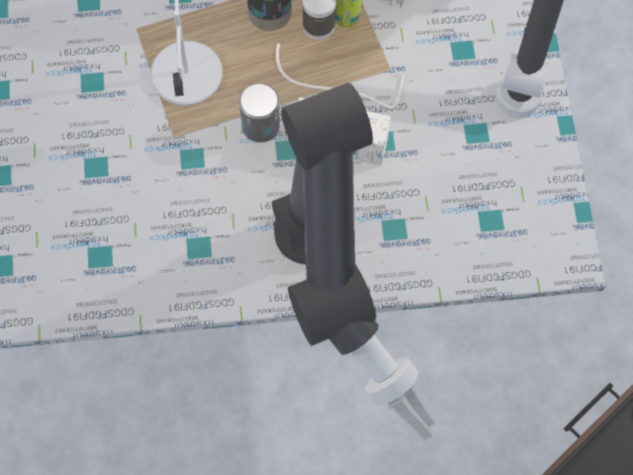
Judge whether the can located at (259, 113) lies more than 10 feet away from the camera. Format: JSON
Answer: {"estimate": false}
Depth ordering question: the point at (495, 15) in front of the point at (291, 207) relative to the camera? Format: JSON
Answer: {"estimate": false}
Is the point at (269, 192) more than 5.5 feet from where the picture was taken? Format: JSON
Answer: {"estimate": true}
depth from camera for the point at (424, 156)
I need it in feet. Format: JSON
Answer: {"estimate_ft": 8.0}
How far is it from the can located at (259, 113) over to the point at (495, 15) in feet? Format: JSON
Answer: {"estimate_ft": 1.8}
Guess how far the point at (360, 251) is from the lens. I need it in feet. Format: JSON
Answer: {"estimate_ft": 7.8}
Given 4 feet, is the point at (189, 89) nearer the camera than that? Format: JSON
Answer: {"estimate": false}
